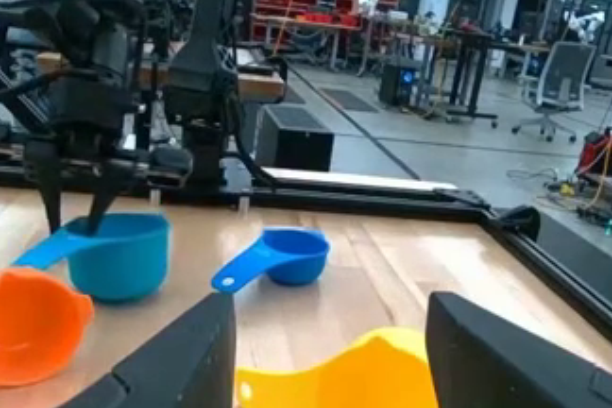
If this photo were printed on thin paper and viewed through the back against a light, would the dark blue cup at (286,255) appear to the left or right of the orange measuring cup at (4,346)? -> left
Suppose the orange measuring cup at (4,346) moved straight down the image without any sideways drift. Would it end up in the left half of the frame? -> yes
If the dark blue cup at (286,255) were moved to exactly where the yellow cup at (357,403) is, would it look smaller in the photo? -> no
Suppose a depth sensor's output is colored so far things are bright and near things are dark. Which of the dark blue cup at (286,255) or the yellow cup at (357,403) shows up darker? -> the yellow cup
